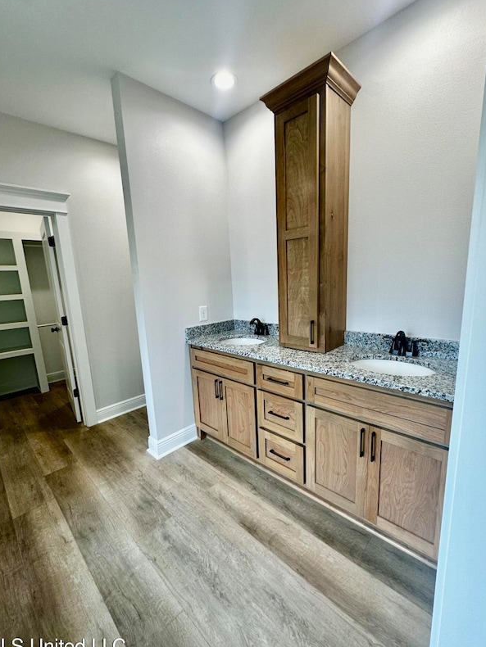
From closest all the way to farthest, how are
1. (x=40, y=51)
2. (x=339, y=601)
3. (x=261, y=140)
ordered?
(x=339, y=601), (x=40, y=51), (x=261, y=140)

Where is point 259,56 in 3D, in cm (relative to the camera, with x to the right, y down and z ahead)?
(10, -168, 178)

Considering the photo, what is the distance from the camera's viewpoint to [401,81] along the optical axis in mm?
1562

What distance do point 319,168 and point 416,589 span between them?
2.14 metres

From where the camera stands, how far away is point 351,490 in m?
1.46

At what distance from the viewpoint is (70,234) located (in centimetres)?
254

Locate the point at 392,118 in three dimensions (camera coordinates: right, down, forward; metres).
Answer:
(0.86, -1.17, 1.60)

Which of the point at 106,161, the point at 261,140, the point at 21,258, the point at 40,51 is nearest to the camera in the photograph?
the point at 40,51

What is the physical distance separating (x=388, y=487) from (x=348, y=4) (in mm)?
2469

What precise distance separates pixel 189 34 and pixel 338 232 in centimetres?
140

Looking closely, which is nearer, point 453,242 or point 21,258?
point 453,242

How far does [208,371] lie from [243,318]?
0.70m

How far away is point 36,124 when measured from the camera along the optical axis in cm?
235

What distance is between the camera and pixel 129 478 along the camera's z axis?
1989mm

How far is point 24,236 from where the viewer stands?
3526 mm

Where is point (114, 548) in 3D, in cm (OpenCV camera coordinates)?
(-69, 121, 146)

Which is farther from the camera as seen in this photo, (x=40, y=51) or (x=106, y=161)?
(x=106, y=161)

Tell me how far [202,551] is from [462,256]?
2.05m

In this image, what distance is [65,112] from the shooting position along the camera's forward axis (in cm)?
225

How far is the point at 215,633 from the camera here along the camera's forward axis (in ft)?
3.53

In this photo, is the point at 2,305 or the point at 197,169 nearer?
the point at 197,169

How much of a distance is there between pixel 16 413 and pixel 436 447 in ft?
12.9

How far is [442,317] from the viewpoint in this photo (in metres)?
1.54
